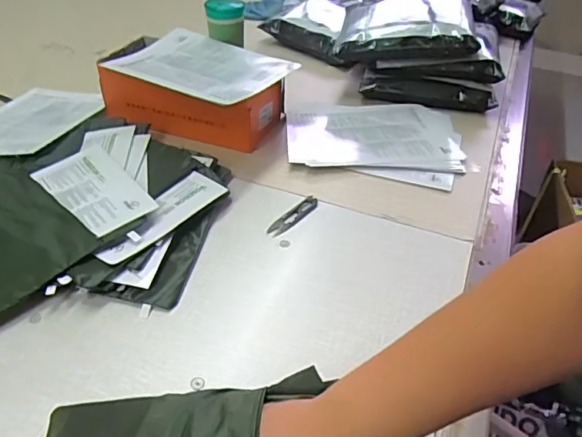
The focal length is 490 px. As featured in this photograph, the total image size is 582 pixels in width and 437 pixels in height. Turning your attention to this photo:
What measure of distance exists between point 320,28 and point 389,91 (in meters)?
0.253

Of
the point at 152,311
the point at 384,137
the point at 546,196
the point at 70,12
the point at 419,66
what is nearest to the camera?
the point at 152,311

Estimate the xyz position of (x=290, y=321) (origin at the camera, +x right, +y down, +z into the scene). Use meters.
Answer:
(0.000, 0.126, 0.597)

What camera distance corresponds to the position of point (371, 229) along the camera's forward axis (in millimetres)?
736

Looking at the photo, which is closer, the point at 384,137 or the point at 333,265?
the point at 333,265

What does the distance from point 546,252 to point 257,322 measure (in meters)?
0.355

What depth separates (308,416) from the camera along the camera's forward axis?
1.136ft

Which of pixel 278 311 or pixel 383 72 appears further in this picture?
pixel 383 72

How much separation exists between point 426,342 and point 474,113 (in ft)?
2.869

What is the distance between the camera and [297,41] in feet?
3.996

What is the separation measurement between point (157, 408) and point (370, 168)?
1.886ft

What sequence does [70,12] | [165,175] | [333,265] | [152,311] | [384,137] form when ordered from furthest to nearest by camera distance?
[70,12] → [384,137] → [165,175] → [333,265] → [152,311]

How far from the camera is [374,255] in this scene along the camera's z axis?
0.693 m

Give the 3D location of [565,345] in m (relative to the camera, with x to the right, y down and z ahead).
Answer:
(0.173, 0.080, 0.310)

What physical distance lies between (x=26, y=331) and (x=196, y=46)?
1.910ft

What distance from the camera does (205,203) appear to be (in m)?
0.719

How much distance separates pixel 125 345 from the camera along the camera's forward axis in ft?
1.816

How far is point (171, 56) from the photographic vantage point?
89.3cm

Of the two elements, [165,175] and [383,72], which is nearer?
[165,175]

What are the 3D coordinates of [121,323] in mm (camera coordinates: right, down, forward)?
(-199, 123, 578)

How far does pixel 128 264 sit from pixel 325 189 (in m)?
0.334

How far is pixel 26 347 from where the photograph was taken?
54.7cm

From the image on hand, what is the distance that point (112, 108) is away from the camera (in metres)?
0.912
